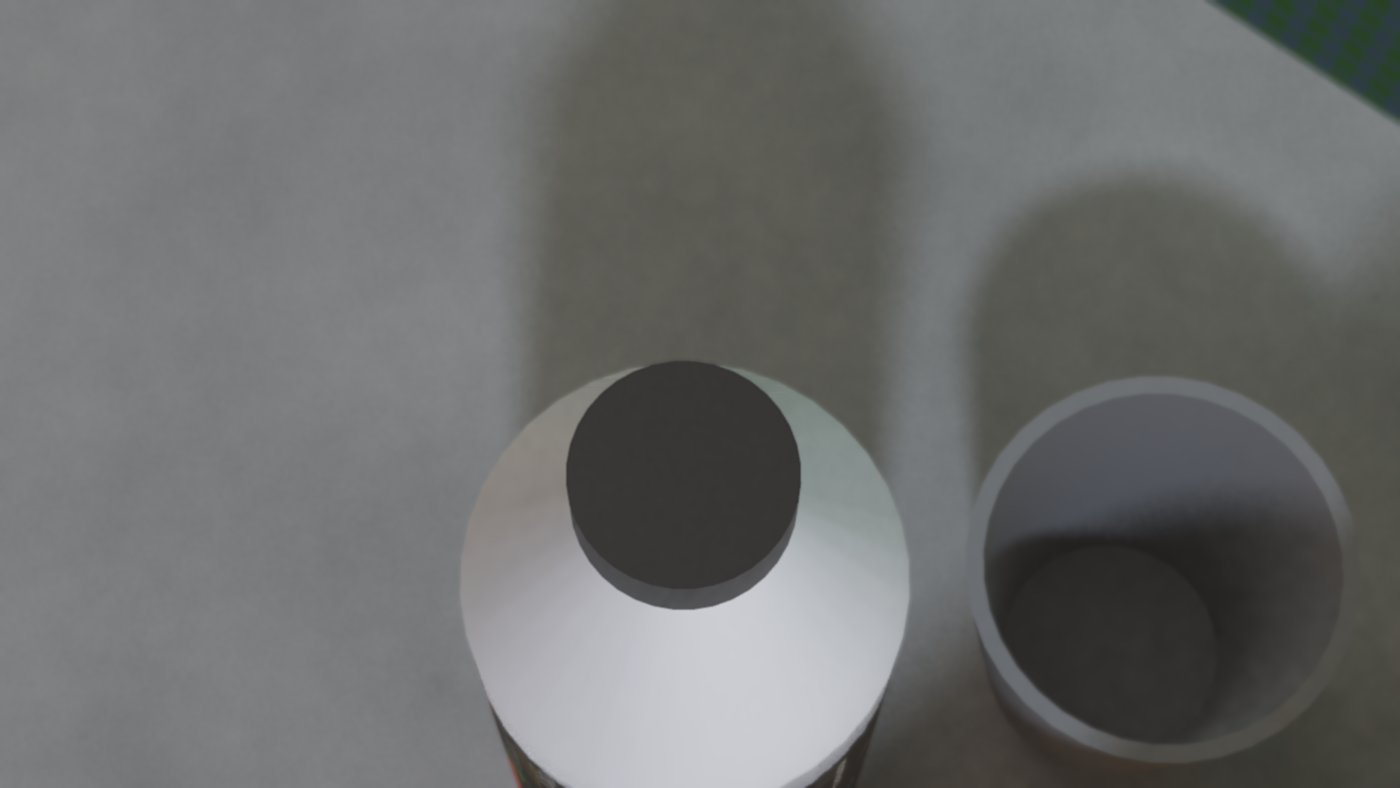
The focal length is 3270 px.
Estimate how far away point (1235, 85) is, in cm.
65.0
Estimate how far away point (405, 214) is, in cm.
64.3
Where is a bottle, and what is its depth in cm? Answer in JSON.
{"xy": [685, 587], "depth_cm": 41.2}
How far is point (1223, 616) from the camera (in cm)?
61.0
